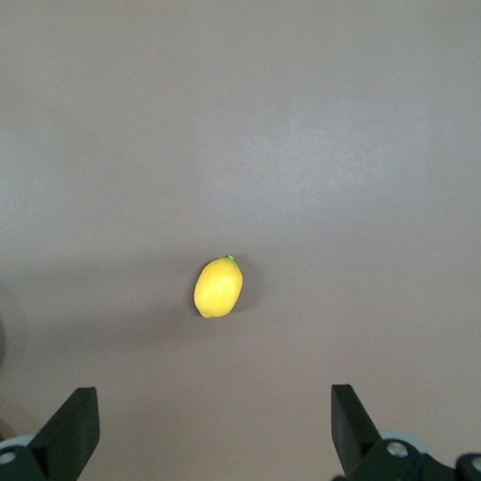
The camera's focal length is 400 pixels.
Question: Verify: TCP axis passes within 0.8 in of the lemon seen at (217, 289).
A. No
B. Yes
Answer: A

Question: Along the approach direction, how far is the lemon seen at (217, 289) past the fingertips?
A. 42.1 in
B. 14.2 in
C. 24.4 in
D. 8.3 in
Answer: B

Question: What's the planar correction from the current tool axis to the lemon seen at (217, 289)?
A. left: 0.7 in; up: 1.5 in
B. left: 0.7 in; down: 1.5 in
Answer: B

